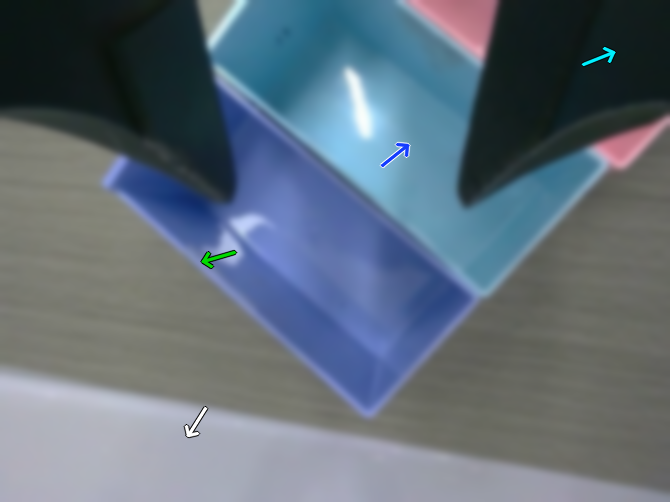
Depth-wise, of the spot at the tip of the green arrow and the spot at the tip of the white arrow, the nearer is the spot at the tip of the green arrow.
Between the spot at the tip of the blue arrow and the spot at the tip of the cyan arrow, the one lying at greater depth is the spot at the tip of the blue arrow.
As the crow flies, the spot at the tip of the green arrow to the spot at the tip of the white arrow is fourteen centimetres.
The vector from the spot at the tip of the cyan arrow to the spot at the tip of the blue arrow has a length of nineteen centimetres.
